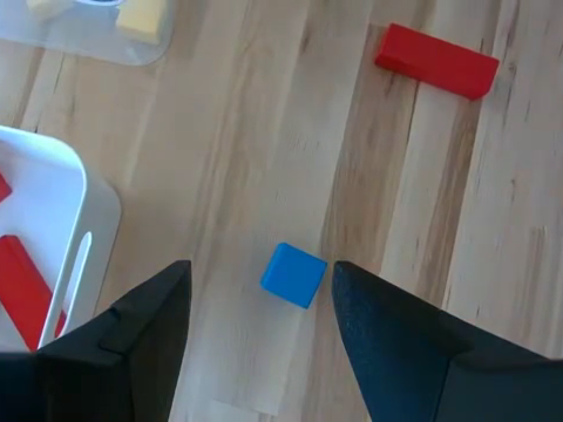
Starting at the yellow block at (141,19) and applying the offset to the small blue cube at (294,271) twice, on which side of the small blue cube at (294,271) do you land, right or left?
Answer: Right.
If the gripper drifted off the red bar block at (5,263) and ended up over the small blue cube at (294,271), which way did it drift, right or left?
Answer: Right.
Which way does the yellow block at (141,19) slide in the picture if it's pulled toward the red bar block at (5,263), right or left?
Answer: Left.
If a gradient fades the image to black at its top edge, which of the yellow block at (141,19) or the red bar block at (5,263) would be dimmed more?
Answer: The yellow block.
